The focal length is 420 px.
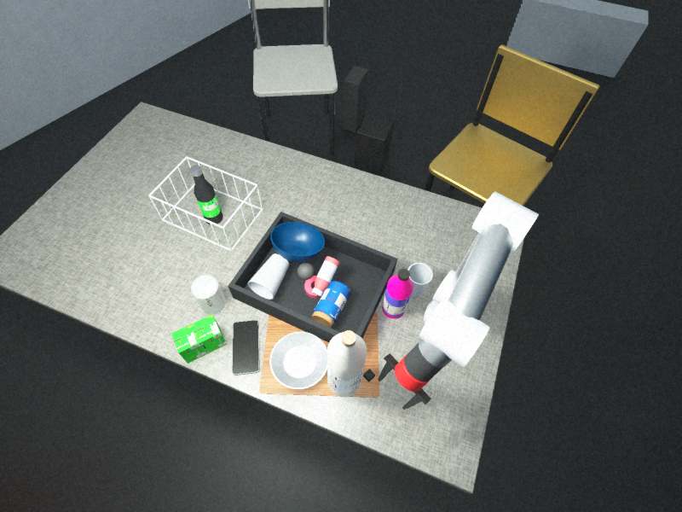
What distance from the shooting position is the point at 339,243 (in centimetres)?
129.4

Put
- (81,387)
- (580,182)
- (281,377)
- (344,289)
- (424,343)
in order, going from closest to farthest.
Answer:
1. (424,343)
2. (281,377)
3. (344,289)
4. (81,387)
5. (580,182)

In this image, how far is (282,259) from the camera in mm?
1231

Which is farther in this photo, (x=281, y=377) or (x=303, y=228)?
(x=303, y=228)

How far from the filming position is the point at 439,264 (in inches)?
52.12

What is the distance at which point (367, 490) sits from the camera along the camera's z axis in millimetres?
1586

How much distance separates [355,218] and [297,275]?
294 mm

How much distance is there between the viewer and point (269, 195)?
1461 mm

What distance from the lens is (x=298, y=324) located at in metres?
1.167

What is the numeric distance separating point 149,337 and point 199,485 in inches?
29.97

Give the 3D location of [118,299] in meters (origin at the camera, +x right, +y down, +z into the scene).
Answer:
(-0.659, 0.128, 1.233)

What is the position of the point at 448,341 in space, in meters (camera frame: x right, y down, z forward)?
(0.206, 0.163, 0.792)

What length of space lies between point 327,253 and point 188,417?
0.968m

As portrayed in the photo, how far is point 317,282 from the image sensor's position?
1.182 metres

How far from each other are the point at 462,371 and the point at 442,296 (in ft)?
0.788

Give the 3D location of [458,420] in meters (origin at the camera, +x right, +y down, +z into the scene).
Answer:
(0.302, 0.423, 1.072)

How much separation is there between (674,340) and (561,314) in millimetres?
515

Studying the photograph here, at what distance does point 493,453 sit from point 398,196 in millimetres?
1097

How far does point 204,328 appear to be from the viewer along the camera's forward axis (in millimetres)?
1100

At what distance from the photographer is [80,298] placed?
1231 mm

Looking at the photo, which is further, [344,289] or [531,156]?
[531,156]

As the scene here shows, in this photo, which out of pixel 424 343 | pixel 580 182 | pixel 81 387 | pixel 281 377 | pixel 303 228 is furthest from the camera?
pixel 580 182
